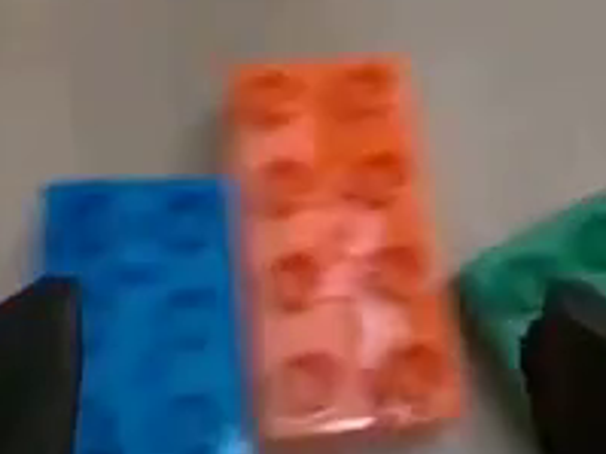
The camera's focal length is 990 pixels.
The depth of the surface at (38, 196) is 17.9 cm.
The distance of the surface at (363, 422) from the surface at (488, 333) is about 2.9 cm.
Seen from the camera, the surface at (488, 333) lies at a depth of 16.9 cm.
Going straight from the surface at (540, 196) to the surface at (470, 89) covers 2.5 cm.
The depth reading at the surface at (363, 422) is 15.4 cm.
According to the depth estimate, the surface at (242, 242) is 16.3 cm from the camera.
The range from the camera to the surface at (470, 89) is 19.6 cm.
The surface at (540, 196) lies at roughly 19.1 cm from the camera.
